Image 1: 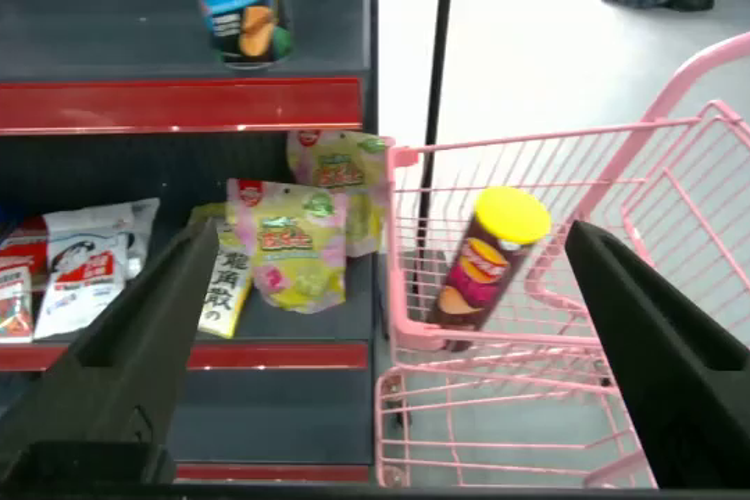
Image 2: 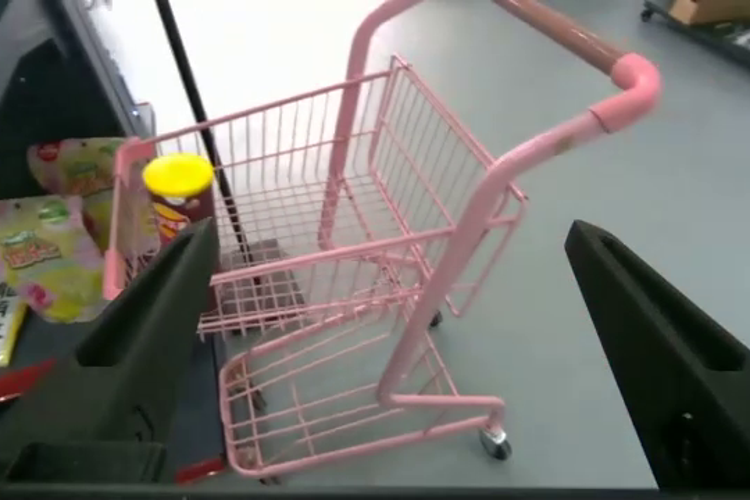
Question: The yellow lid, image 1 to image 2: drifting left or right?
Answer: left

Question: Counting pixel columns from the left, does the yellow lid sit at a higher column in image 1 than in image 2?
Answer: yes

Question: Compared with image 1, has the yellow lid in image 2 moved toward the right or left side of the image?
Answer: left

